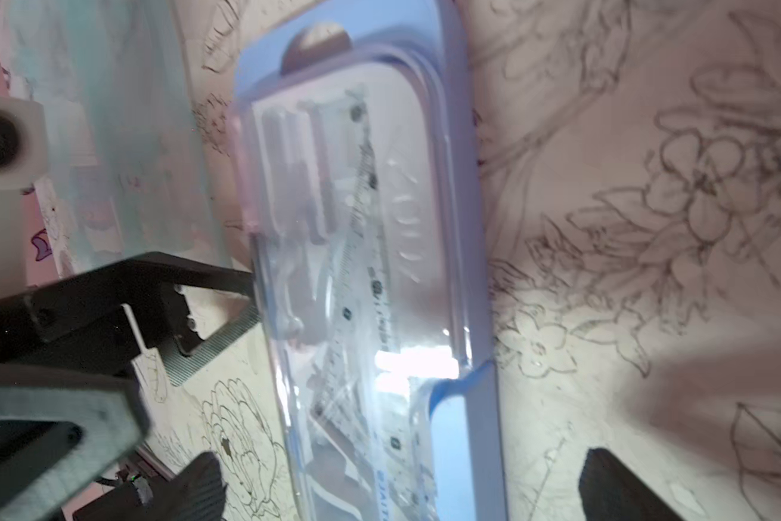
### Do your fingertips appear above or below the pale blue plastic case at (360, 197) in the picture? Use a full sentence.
In the picture, the fingertips are below the pale blue plastic case at (360, 197).

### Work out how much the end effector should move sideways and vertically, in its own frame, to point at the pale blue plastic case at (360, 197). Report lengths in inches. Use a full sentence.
The alignment correction needed for the pale blue plastic case at (360, 197) in the tool frame is 0.5 inches to the left and 1.8 inches up.

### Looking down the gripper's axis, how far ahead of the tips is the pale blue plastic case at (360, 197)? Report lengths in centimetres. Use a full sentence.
Along where the gripper points, the separation between its tips and the pale blue plastic case at (360, 197) is 5.5 centimetres.

